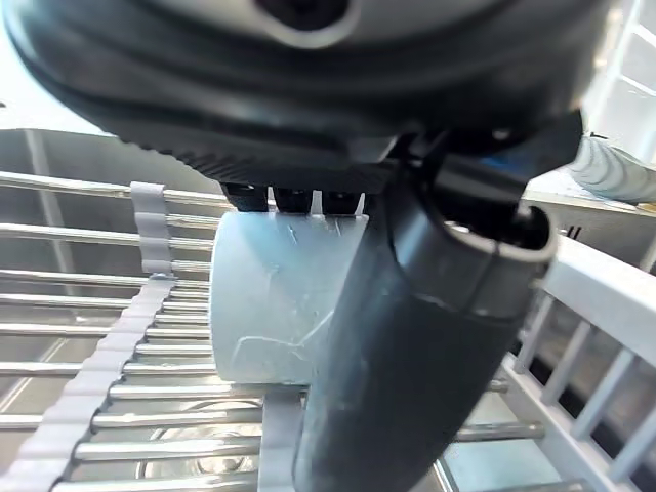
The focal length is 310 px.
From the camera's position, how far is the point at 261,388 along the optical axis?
123 millimetres

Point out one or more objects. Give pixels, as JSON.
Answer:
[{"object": "wire rack", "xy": [124, 338]}]

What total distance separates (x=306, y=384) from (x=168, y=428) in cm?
5.1

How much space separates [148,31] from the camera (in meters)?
0.039

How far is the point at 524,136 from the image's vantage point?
0.168ft

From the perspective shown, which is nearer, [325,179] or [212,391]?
[325,179]

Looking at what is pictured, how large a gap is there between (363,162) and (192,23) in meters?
0.035

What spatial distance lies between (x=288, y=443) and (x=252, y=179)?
8.5cm

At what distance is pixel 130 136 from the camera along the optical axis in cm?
5.5

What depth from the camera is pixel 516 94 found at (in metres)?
0.046

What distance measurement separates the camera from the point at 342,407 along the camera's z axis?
68 mm

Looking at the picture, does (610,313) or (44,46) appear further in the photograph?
(610,313)

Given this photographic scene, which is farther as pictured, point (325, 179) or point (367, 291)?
point (325, 179)

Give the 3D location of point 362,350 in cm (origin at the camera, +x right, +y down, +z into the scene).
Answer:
(0.4, 1.8, 6.1)

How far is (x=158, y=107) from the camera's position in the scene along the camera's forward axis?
0.048 metres

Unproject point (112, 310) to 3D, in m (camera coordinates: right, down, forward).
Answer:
(-0.133, 0.030, 0.181)

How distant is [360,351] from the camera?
0.062 metres

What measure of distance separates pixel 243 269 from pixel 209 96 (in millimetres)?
64
